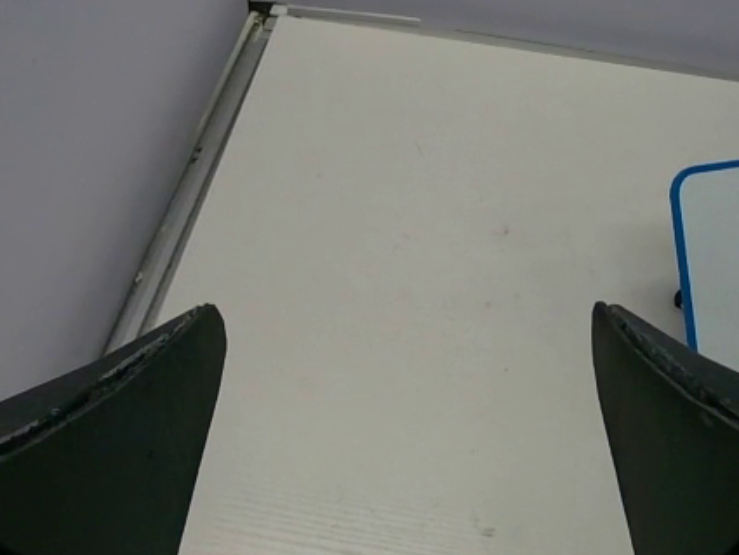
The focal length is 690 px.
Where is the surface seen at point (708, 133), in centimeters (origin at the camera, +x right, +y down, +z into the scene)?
(37.9, -16.1, 72.5)

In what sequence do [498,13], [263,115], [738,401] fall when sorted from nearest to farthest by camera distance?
1. [738,401]
2. [263,115]
3. [498,13]

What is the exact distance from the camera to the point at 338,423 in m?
0.536

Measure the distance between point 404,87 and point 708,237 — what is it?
377 mm

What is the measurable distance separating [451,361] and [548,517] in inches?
5.57

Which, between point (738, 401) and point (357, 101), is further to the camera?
point (357, 101)

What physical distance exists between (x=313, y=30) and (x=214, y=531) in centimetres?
56.7

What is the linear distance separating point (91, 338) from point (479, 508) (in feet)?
1.141

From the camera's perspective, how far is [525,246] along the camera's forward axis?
0.633 m

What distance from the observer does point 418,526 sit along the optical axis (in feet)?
1.618

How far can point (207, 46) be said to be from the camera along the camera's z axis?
0.756 meters

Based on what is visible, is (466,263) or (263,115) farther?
(263,115)

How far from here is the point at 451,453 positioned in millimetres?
523

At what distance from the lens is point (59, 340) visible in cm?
55.0

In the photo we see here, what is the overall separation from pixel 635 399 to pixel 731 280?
1.533 feet

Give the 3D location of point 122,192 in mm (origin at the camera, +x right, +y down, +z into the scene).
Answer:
(-213, -74, 609)

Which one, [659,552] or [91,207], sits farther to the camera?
[91,207]

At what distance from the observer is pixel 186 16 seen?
682 millimetres

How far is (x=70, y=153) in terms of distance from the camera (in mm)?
518

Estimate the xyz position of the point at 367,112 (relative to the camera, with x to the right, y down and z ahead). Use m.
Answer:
(-0.001, -0.178, 0.730)

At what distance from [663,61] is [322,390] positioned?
1.999 feet

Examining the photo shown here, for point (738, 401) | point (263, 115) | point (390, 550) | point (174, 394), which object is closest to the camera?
point (738, 401)

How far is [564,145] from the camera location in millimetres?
709
